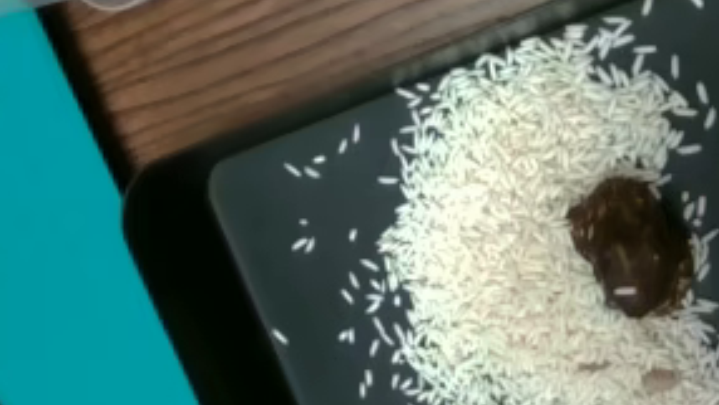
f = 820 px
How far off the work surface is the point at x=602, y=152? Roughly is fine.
about 0.00 meters
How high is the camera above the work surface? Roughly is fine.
about 0.26 meters
